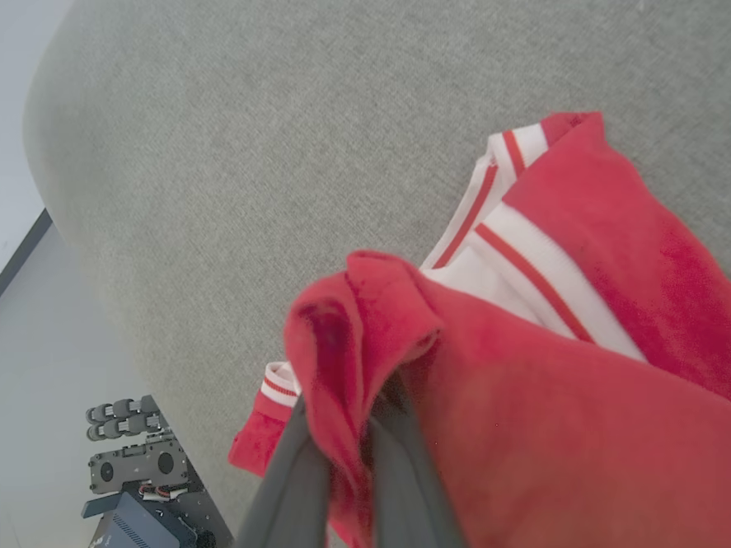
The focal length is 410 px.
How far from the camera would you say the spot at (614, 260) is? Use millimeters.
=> 122
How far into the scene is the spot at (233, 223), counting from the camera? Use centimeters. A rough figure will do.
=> 21
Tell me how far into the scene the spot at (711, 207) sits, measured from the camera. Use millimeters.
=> 134
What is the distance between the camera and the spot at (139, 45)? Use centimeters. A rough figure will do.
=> 26
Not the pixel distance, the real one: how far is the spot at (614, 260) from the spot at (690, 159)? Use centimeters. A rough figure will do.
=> 5
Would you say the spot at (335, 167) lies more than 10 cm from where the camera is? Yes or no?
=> Yes.
